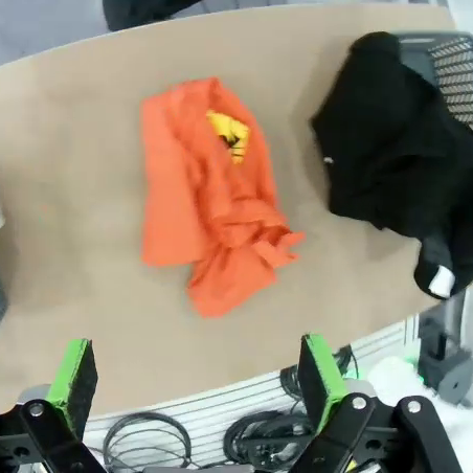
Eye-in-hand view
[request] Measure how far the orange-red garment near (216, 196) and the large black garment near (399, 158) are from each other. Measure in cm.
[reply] 25.6 cm.
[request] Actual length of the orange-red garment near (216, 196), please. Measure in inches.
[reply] 12.5 in.
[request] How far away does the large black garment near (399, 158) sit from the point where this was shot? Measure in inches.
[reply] 17.7 in.
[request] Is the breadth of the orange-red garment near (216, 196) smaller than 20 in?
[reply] Yes.
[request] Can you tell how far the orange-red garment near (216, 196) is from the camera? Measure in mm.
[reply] 486 mm.
